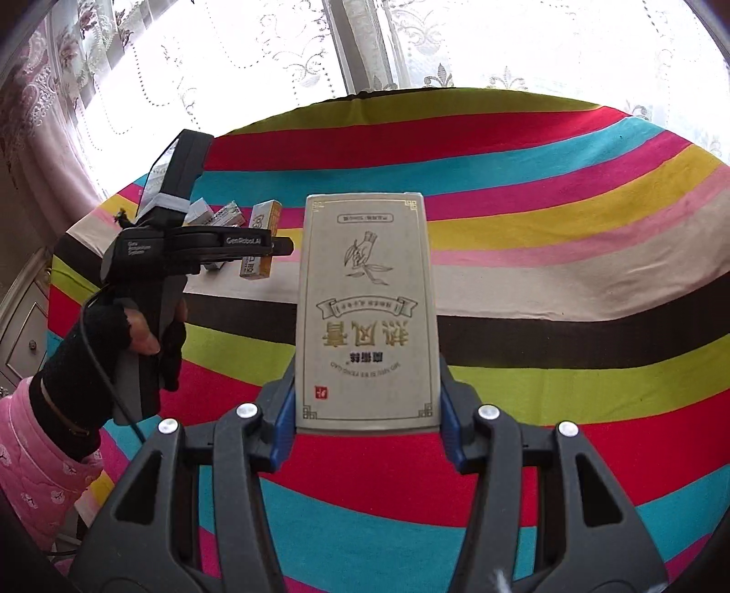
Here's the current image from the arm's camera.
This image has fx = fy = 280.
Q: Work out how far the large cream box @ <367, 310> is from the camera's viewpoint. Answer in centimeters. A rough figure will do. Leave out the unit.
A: 10
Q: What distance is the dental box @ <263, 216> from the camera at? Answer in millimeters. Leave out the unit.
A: 261
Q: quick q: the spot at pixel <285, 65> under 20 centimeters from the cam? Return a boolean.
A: false
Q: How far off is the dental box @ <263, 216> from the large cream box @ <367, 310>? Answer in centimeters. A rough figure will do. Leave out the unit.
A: 21
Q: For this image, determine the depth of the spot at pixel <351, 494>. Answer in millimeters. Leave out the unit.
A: 133
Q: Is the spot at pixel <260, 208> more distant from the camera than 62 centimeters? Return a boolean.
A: false
